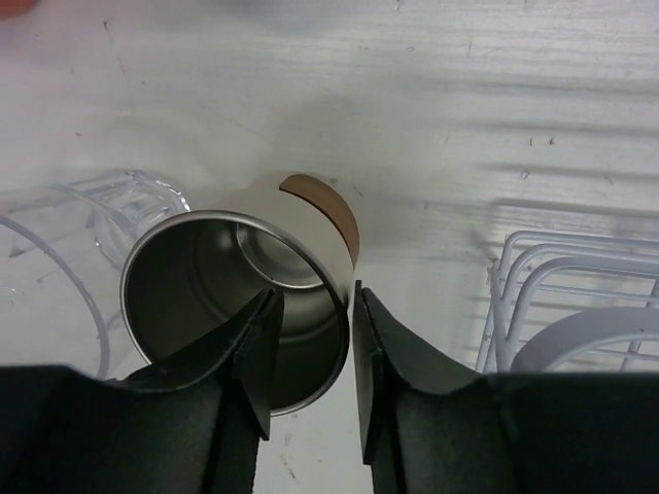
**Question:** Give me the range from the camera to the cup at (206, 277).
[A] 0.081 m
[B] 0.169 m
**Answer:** B

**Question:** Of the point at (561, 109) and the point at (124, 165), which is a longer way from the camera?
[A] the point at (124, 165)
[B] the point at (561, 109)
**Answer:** A

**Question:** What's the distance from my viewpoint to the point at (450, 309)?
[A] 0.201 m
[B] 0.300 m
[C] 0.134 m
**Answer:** A

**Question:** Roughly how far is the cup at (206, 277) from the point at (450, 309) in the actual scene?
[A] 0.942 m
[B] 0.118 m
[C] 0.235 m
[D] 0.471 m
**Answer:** B

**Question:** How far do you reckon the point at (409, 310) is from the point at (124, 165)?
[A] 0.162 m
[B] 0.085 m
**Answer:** A

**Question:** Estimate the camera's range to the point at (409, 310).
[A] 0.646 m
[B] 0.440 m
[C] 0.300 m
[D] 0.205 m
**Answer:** D

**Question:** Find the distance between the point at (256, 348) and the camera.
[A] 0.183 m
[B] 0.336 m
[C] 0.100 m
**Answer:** C

